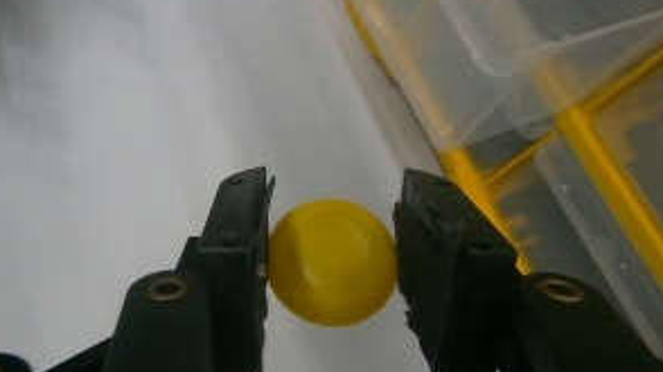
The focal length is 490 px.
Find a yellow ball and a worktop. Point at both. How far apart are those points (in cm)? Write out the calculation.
Yellow ball: pixel (332, 260), depth ≈ 8.6 cm
Worktop: pixel (91, 118), depth ≈ 32.6 cm
Gap in the image plane ≈ 14.9 cm
Depth gap = 32.6 − 8.6 = 24.0 cm
Distance = √(gap in the image plane² + depth gap²) = √(14.9² + 24.0²) = 28.2 cm
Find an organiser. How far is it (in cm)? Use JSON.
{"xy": [598, 140], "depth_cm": 23.0}
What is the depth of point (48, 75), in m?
0.333
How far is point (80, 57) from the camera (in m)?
0.342
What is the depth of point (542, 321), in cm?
6.2
